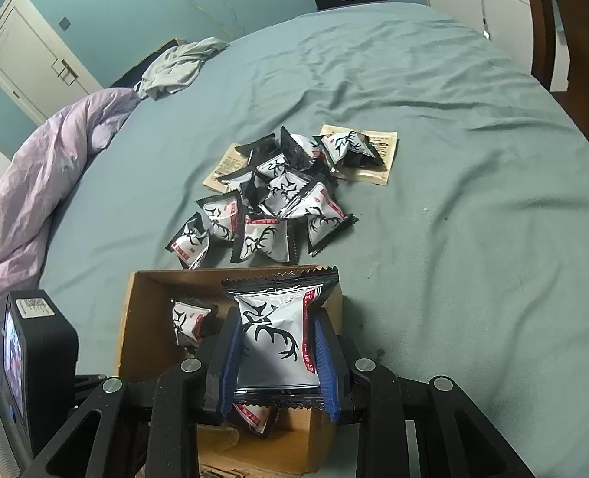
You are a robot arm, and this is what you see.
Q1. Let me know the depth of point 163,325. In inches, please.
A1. 9.0 inches.

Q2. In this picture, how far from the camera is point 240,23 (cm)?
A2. 125.8 centimetres.

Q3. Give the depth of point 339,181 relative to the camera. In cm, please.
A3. 28.1 centimetres.

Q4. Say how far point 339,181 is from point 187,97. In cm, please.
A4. 50.3 centimetres.

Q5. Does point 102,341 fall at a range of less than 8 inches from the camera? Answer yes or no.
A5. No.

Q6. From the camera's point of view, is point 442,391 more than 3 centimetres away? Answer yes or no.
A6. Yes.

